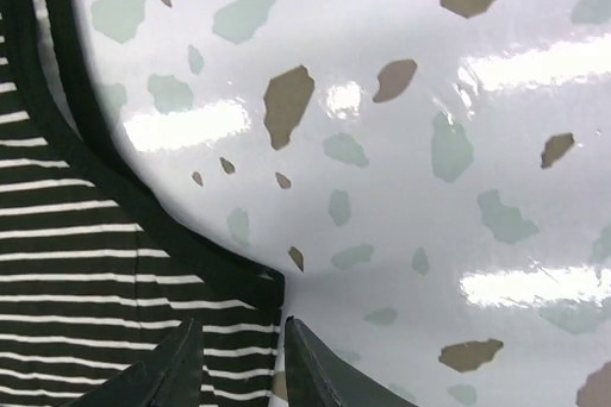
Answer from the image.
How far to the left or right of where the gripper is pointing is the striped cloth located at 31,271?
Probably 8.7 cm left.
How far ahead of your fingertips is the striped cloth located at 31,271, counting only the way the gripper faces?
4.2 cm or so.
